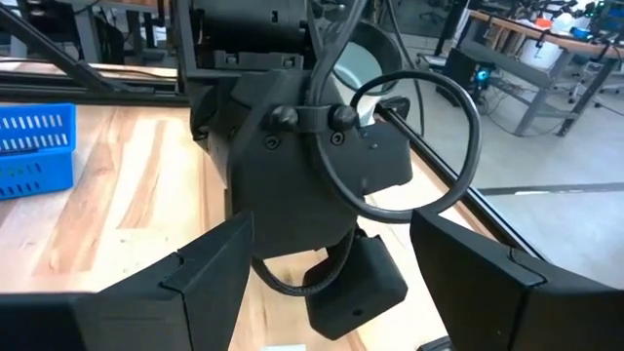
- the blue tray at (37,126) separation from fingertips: 436 millimetres
